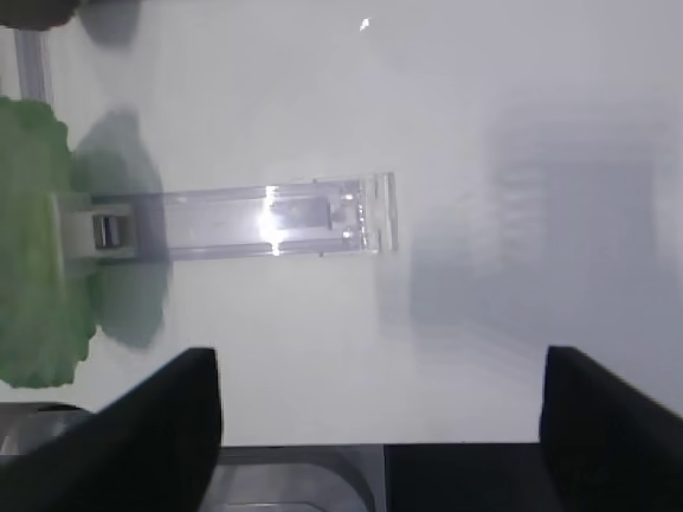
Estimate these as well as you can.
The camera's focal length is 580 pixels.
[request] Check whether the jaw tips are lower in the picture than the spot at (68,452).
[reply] no
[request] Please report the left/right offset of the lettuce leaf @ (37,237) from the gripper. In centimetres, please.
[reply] left 13.6
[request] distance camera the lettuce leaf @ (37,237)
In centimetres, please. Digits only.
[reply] 23.1
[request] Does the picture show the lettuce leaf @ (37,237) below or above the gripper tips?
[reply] above
